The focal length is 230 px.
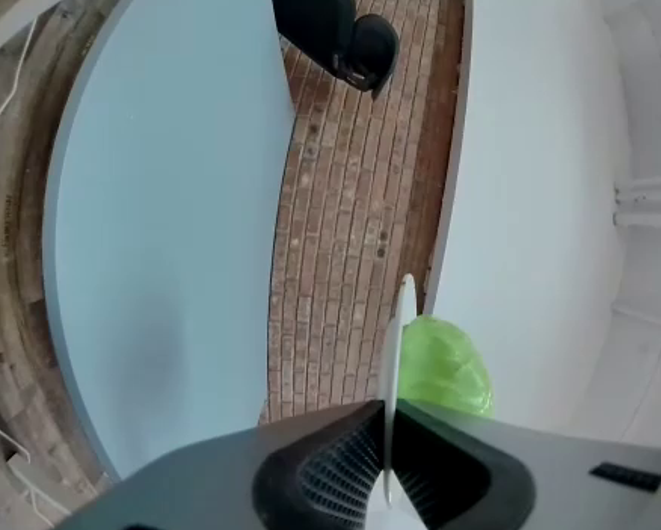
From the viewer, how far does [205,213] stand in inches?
15.25

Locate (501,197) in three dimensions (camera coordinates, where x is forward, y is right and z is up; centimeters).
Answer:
(77.5, 70.1, 31.2)

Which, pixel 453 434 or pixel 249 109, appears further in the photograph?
pixel 249 109

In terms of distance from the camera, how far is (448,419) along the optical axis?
68mm

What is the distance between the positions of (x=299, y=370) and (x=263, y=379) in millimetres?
162

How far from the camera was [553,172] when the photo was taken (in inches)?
29.95

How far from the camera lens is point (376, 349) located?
966mm

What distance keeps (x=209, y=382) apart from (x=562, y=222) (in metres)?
1.534

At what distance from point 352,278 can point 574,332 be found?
1428 mm

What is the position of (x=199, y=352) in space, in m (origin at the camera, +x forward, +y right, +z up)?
(0.390, -0.246, -0.152)

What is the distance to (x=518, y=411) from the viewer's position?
0.900 meters

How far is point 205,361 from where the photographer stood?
412mm

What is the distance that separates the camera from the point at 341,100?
86.0cm

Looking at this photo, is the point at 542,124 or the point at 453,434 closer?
the point at 453,434

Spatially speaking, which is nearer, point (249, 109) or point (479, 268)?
point (249, 109)

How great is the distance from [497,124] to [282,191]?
37.11 inches

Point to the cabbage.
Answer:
(442, 369)

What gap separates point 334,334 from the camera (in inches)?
37.52
